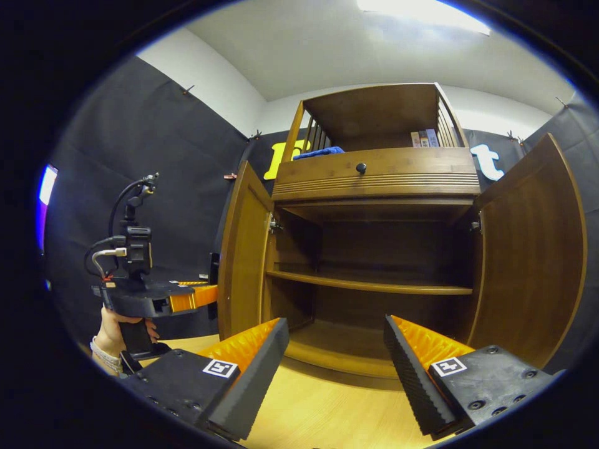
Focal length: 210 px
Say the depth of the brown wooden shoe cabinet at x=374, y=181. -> around 16.8 in
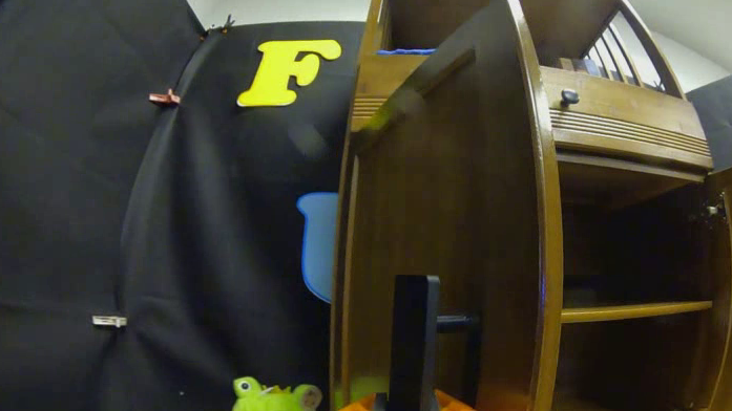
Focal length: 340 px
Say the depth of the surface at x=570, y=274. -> around 25.7 in
